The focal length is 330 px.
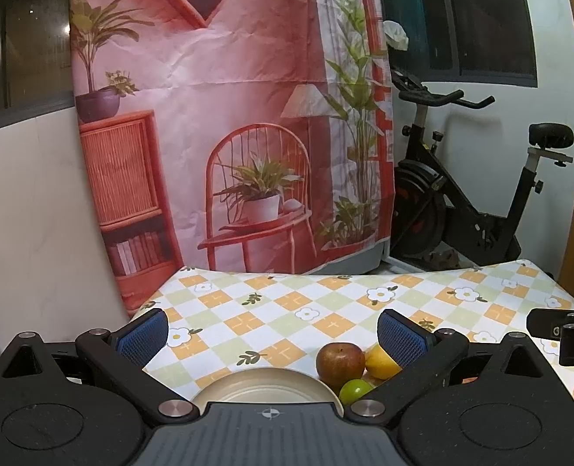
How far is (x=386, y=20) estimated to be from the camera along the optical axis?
1.736 metres

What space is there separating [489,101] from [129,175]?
1518mm

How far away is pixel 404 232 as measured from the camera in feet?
5.300

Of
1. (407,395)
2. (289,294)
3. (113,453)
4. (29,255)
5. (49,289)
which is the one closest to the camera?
(113,453)

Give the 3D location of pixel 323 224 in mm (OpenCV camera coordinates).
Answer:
(147, -33, 1318)

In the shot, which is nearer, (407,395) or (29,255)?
(407,395)

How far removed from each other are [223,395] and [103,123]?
0.738m

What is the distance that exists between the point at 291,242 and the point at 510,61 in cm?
143.8

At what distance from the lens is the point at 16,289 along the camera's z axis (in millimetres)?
899

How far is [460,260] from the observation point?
5.169 ft

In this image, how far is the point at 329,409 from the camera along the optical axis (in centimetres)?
6.1

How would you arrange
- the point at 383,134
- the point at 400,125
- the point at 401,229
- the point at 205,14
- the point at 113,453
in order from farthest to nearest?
the point at 401,229, the point at 400,125, the point at 383,134, the point at 205,14, the point at 113,453

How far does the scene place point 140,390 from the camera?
0.211 ft

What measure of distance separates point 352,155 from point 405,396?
1.323 m

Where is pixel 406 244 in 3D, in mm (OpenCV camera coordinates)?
(629, 60, 1643)

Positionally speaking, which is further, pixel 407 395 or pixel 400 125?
pixel 400 125

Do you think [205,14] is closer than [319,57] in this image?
Yes

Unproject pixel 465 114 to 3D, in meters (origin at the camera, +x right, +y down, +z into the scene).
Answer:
(0.931, -0.615, 1.438)

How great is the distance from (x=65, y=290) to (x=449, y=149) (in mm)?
1941

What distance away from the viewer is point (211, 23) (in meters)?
0.833

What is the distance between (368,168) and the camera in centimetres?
138.7

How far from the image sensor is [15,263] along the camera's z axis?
2.908ft

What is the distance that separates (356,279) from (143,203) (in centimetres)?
61.3
